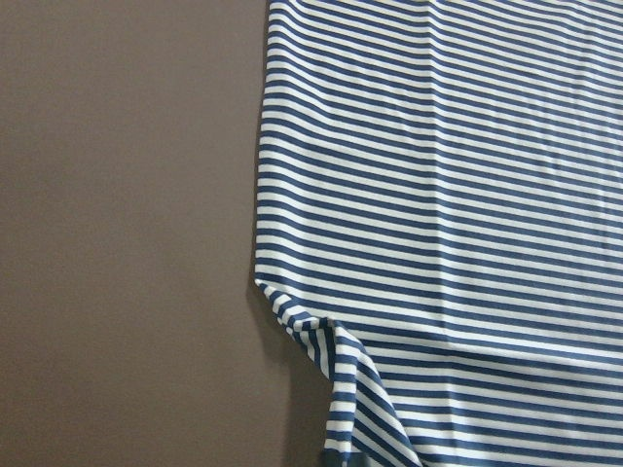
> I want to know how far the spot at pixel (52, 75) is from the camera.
187 millimeters
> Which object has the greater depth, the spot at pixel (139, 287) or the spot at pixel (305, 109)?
the spot at pixel (305, 109)
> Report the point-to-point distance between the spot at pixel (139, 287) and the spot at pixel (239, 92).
95 millimeters
